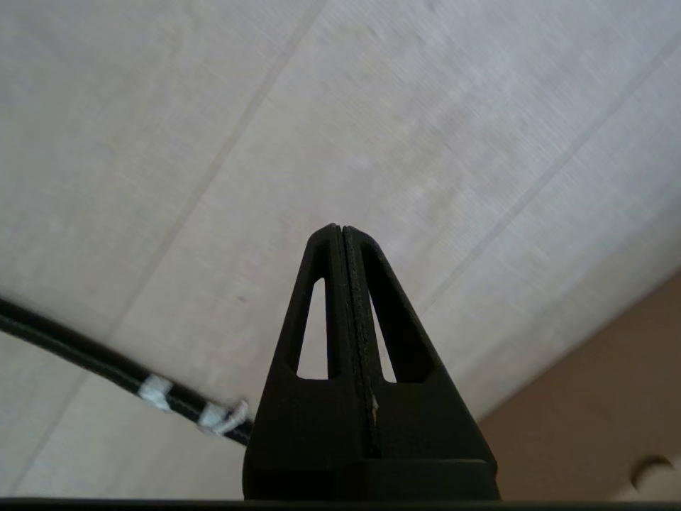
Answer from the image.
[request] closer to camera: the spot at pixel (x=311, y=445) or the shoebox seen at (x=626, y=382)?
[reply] The spot at pixel (x=311, y=445)
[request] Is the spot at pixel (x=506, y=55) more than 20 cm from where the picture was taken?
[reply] Yep
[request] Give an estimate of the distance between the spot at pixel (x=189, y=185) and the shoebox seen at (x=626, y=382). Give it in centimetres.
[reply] Roughly 36.7 cm
